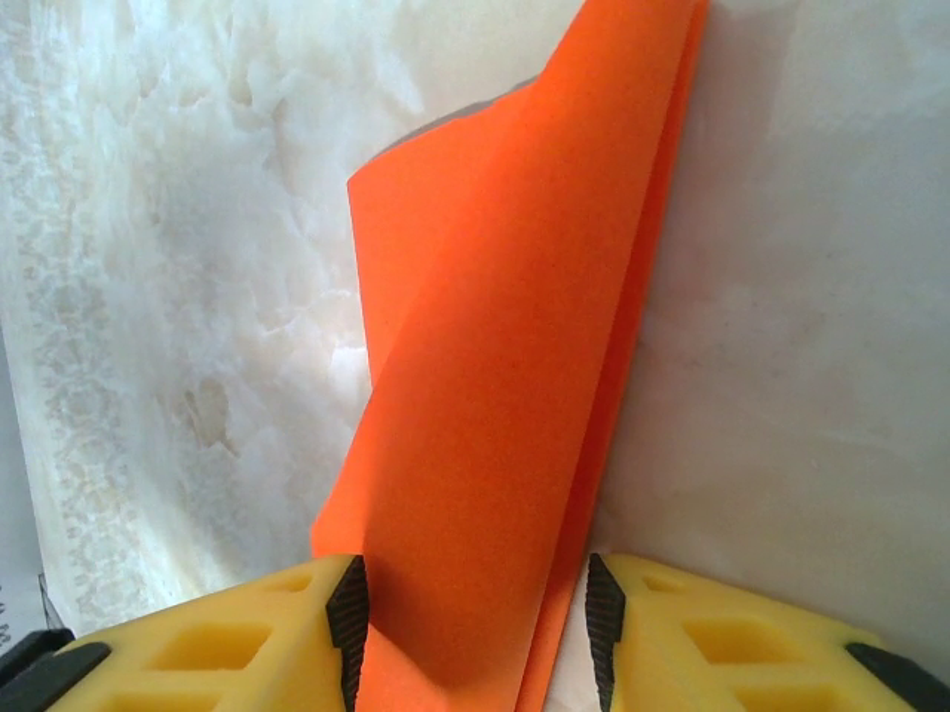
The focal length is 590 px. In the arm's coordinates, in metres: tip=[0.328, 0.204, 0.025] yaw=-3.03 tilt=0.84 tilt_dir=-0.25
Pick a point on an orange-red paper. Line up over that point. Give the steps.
Orange-red paper: pixel (506, 226)
Going straight down, the gripper lands at: (479, 582)
Offset right in the picture ≈ 0.004 m
Offset up in the picture ≈ 0.055 m
Picture right, in the arm's axes = (cos(yaw), sin(yaw)) = (cos(-3.03), sin(-3.03)) = (-0.994, -0.111)
Picture up, in the arm's axes = (-sin(yaw), cos(yaw)) = (0.111, -0.994)
Move = offset right × picture right + offset up × picture up = 0.004 × (-0.994, -0.111) + 0.055 × (0.111, -0.994) = (0.002, -0.055) m
Goal = tip + move = (0.328, 0.204) + (0.002, -0.055) = (0.330, 0.149) m
Distance to move = √(0.002² + (-0.055)²) = 0.055 m
Lined up before moving (within 0.02 m)? 0.055 ≥ 0.02, so no
